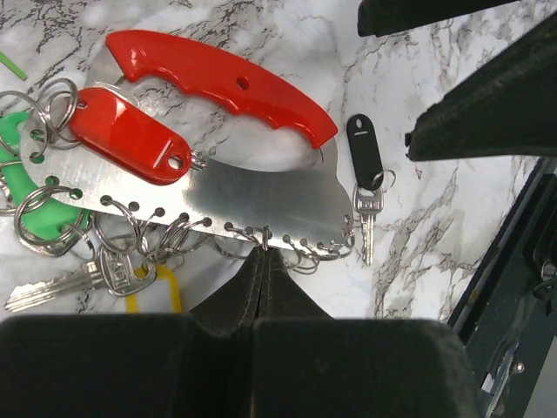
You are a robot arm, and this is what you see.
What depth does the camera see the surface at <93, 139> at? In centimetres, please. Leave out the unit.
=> 12.3
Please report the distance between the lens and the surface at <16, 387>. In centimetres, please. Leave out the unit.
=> 3.0
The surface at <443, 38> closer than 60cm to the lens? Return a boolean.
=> True
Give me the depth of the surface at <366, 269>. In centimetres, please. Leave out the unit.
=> 21.8
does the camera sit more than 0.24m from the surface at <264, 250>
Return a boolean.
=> False
